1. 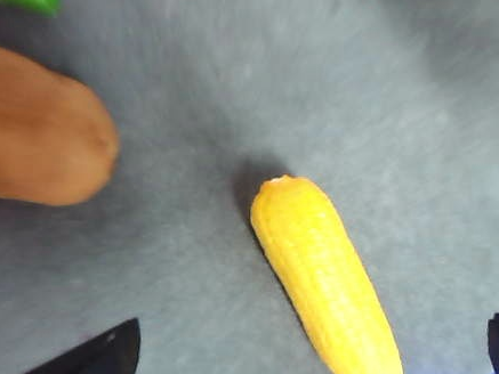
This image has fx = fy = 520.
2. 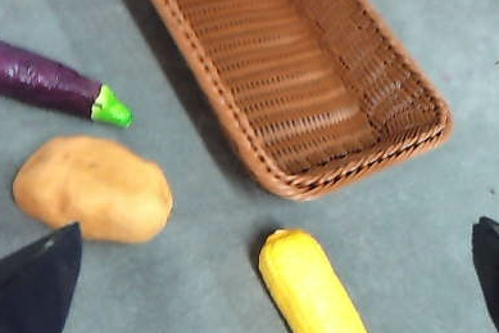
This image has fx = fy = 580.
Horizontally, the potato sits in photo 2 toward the left.
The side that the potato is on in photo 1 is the left.
